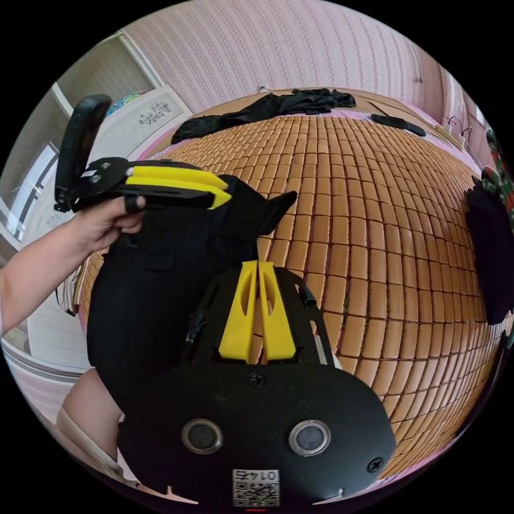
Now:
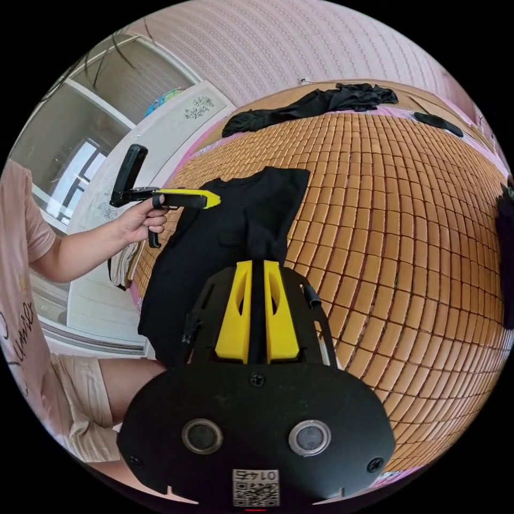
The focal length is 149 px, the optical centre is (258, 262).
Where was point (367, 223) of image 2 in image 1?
[307, 233]
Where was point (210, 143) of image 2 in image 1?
[159, 151]
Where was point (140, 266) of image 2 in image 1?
[84, 290]
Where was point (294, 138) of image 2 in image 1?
[236, 143]
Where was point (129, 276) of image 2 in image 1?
[75, 300]
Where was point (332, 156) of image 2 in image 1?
[272, 159]
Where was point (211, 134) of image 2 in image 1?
[163, 141]
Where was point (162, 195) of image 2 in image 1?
moved
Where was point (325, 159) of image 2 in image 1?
[264, 163]
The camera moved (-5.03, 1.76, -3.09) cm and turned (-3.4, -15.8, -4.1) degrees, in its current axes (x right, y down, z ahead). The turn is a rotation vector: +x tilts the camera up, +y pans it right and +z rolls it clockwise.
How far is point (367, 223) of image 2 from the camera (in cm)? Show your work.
In image 1: (307, 233)
Lens distortion: too large to triangulate
Depth by eye ≈ 17.6 cm
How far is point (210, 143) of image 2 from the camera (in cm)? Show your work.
In image 1: (159, 151)
Lens distortion: too large to triangulate
Depth by eye ≈ 76.6 cm
